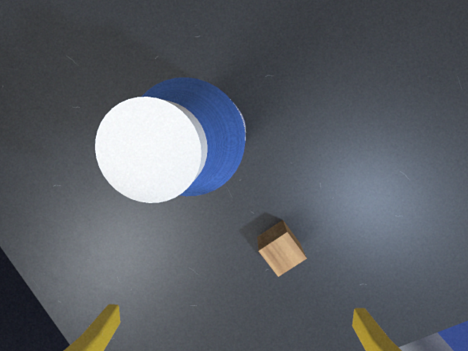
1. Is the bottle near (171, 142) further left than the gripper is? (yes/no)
Yes
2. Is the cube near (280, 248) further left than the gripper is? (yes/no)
No
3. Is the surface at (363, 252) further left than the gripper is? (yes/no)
No
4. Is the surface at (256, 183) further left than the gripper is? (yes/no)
No
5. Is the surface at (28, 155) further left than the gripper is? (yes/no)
Yes
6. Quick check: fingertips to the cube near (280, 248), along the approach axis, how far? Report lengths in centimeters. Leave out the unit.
11.6
